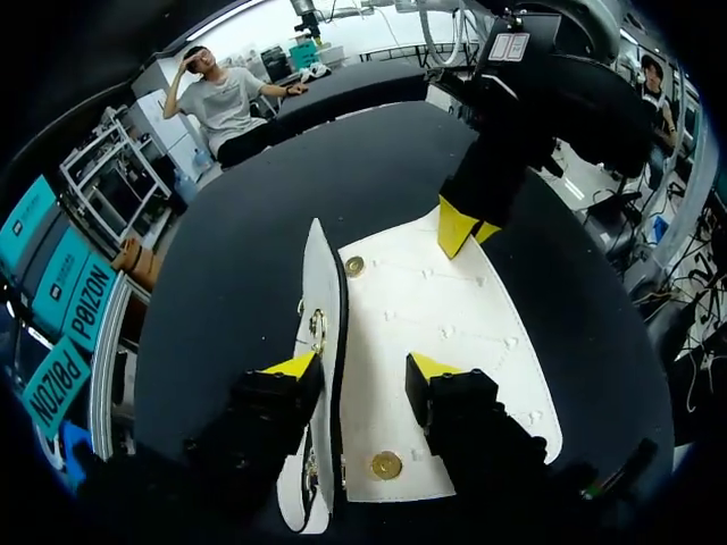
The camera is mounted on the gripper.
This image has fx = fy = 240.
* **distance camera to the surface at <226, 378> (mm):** 205
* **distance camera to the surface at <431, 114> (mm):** 426
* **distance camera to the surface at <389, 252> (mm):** 187
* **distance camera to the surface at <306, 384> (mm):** 89
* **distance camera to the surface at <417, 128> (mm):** 391
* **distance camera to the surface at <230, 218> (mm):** 386
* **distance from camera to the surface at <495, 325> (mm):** 131
